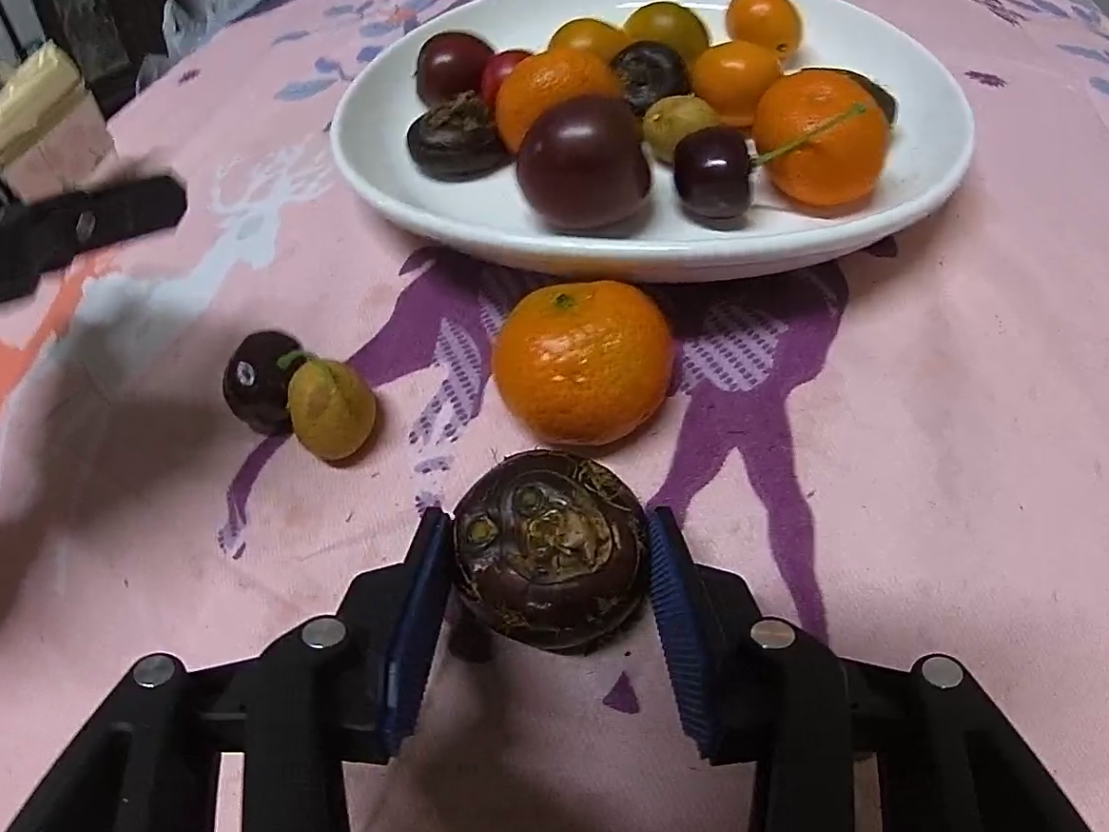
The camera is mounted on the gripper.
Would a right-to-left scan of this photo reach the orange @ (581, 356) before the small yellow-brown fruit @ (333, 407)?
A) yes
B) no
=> A
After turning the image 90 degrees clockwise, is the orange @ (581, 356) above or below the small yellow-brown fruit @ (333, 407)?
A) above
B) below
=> B
